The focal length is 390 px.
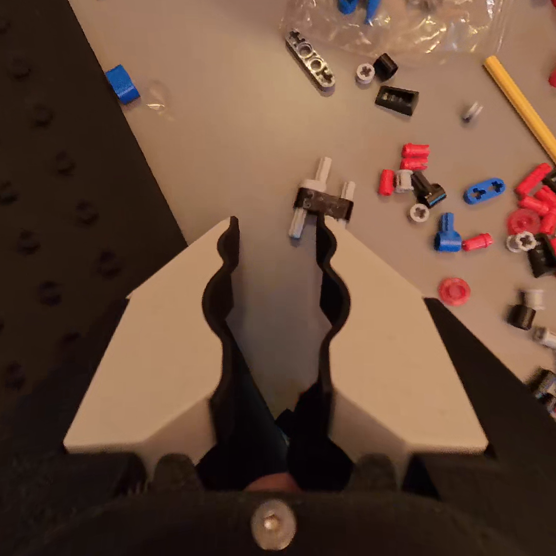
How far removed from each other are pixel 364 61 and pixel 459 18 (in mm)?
42

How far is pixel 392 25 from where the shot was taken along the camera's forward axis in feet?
0.524

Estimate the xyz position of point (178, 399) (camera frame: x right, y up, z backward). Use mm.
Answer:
(-18, -22, -71)

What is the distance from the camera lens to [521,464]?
0.203 ft

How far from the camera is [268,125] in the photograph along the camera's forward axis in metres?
0.162

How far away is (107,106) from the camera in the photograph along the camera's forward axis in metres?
0.155

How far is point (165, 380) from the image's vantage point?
2.90 inches

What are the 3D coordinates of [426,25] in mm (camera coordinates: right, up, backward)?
(63, 108, -158)

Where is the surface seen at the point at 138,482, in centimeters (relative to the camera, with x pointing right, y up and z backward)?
(-2.3, -3.3, -6.4)

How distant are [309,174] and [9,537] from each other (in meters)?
0.141

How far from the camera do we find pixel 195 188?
0.532ft

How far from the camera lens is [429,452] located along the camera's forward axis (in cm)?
6.4

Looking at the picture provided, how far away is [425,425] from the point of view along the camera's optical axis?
67mm

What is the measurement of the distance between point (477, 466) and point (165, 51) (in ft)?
0.605

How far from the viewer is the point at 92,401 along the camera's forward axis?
7.0 cm
